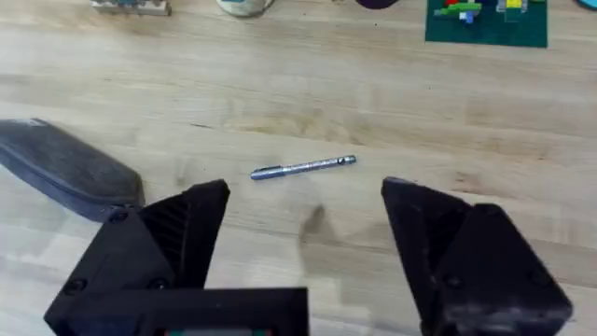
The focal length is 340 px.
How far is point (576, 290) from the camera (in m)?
0.395
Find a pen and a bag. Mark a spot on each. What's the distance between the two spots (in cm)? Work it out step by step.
Pen: pixel (304, 168), depth ≈ 45.7 cm
Bag: pixel (65, 168), depth ≈ 41.1 cm
Gap across the image ≈ 28.8 cm
Depth gap = 45.7 − 41.1 = 4.6 cm
Total distance = √(gap across the image² + depth gap²) = √(28.8² + 4.6²) = 29.2 cm
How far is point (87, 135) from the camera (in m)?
0.512
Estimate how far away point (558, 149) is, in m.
0.431
